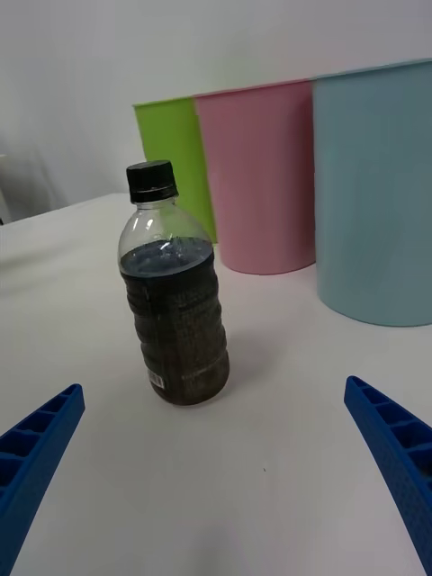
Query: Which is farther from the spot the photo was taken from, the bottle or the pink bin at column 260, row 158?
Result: the pink bin
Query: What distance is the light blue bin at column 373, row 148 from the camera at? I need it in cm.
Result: 27.3 centimetres
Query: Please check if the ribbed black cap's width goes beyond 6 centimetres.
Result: no
